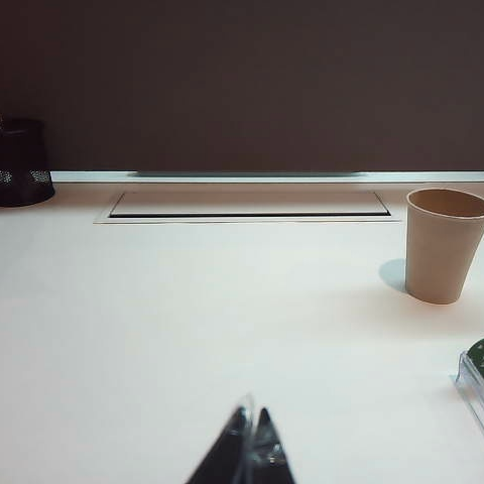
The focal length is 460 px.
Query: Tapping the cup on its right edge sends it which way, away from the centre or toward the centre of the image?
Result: toward the centre
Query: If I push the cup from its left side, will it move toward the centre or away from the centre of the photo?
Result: away from the centre
